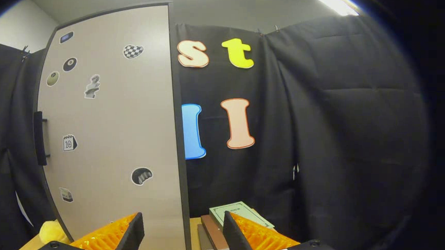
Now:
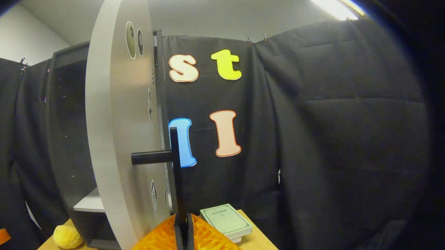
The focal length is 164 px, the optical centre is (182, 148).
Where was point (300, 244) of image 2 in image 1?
hidden
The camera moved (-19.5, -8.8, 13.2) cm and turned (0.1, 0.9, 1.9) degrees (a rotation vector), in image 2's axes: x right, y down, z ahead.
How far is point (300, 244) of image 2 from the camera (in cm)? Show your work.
In image 1: hidden, so can't triangulate
Depth by eye ≈ 59.8 cm
